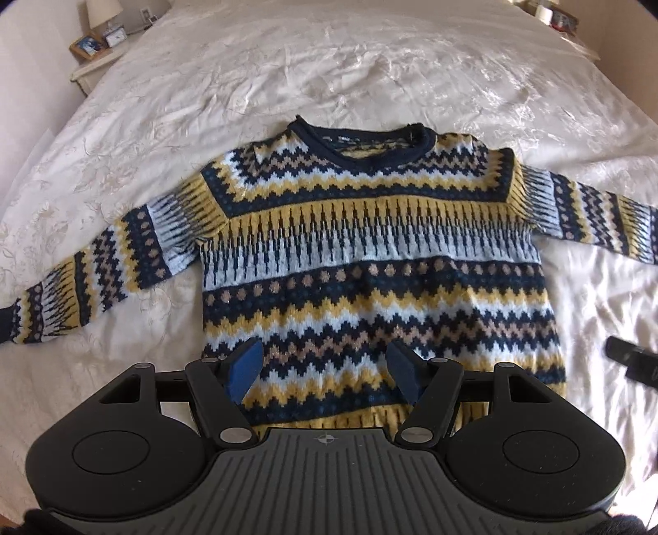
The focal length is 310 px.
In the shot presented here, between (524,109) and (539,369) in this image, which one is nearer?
(539,369)

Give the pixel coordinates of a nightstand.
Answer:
(88, 68)

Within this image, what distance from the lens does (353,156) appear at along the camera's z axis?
1.246 feet

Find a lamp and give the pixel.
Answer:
(99,10)

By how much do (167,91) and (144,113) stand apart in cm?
8.0

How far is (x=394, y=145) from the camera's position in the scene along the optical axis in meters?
0.38

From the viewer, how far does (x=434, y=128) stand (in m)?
0.41

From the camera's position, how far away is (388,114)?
0.42m

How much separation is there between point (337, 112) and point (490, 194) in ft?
0.85

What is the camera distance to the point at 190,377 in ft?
0.28

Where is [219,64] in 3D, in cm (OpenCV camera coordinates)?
(-24.6, -48.2, 54.9)

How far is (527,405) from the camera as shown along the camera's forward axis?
0.211 feet

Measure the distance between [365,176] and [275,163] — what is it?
11.4 cm

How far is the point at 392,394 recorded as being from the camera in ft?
0.83

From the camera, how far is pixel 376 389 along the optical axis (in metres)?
0.25

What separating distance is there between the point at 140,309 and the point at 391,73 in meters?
0.57

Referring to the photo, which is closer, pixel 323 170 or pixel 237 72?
pixel 323 170

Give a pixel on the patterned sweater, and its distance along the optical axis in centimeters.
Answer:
(370, 255), 30.7 centimeters

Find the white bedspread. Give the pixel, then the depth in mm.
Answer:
(370, 70), 494 mm

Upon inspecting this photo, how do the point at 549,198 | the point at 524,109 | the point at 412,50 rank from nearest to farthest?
the point at 549,198
the point at 524,109
the point at 412,50

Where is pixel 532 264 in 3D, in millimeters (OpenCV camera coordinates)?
(233, -13, 295)
